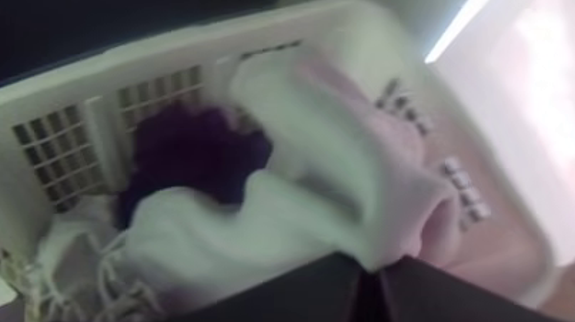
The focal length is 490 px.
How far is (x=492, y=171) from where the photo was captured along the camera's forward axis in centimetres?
49.1

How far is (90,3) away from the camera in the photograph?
1.056m

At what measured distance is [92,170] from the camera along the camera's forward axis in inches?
23.09

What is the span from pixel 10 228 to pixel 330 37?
45.4 cm

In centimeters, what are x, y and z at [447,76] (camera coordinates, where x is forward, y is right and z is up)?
(87.1, 29.5, 15.8)

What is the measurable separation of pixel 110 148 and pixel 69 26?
68.0 centimetres

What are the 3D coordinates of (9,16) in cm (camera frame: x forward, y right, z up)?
(95.1, -64.1, 30.7)

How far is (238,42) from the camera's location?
1.762 ft

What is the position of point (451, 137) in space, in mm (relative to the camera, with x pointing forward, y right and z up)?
(526, 182, 25)

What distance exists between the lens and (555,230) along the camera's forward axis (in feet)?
2.431

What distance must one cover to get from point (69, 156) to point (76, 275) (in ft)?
0.454

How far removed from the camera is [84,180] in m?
0.591

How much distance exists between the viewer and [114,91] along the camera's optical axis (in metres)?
0.506

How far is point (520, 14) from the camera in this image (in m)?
0.670

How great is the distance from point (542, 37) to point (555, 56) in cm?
3.5

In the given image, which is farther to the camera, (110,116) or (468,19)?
(468,19)

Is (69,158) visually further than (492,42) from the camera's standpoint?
No

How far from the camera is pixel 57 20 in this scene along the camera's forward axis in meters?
1.046

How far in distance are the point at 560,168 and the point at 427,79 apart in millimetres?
333

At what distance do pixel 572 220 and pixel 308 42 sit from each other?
0.515m
